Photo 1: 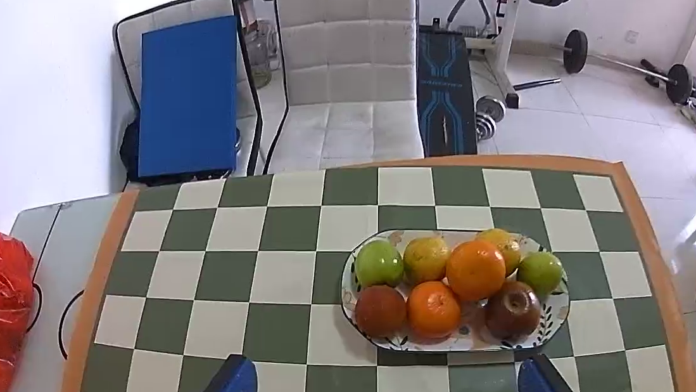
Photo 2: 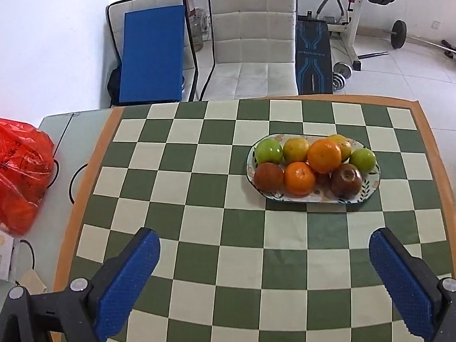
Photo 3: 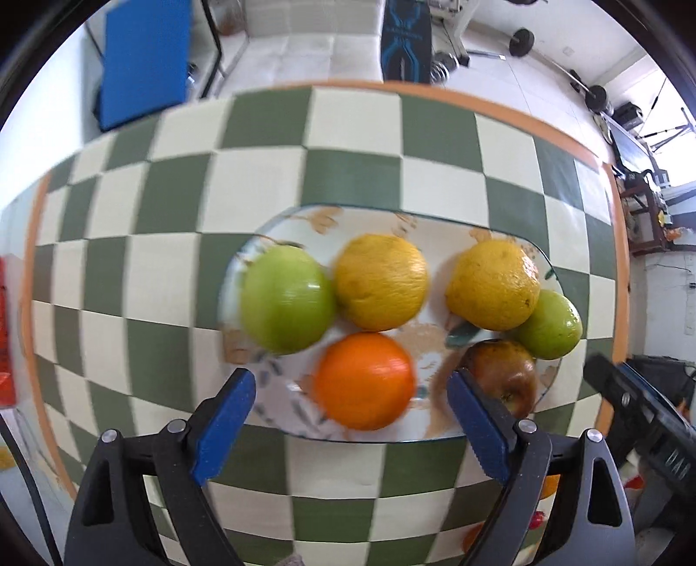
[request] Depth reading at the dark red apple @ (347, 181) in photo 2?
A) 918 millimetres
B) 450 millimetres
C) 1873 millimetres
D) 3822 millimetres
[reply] B
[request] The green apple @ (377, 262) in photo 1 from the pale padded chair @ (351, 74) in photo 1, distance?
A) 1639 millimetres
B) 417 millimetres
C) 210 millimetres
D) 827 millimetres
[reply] D
